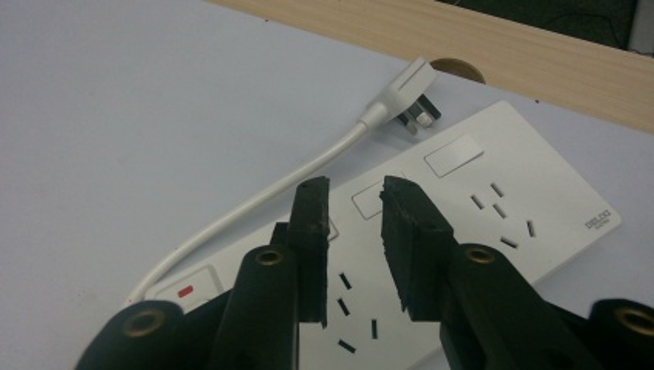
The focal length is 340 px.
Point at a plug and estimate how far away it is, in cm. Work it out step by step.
Location: (403, 91)
Opposite edges: (370, 128), (431, 67)
Span in pixels = sqrt((431 - 370)**2 + (128 - 67)**2) = 86 px
Actual span ~ 4.8 cm
Distance = focal length * actual span / span in pixels = 340 * 4.8 / 86 = 19.0 cm
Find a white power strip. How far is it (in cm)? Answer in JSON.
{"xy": [519, 204], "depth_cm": 15.9}
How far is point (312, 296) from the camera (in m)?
0.078
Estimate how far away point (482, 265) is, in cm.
6.9
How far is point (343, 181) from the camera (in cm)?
19.6
